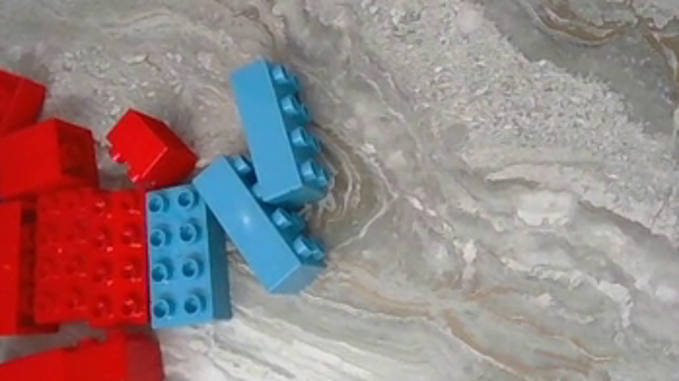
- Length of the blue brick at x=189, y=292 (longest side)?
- 0.062 m
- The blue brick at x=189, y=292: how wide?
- 0.035 m
